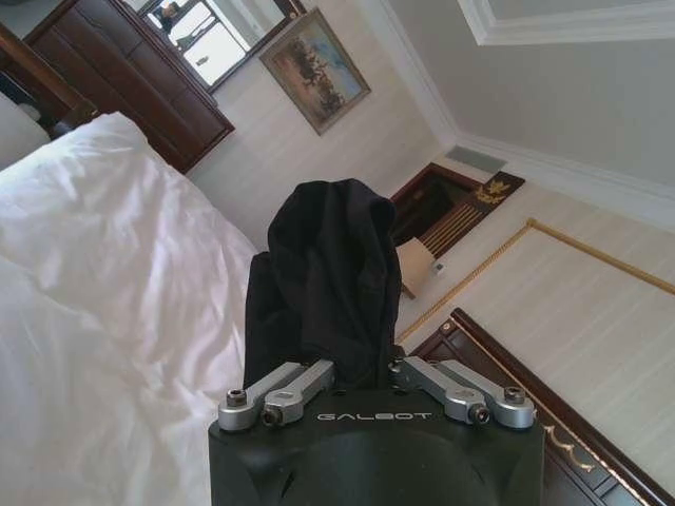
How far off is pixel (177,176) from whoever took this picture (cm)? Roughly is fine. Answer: Around 149 cm.
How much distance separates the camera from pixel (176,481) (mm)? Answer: About 455 mm.
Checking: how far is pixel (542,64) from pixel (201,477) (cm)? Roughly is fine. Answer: approx 278 cm
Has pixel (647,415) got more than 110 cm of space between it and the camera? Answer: yes
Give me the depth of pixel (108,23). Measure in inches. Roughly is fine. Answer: Approximately 98 in.
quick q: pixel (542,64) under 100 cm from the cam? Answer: no
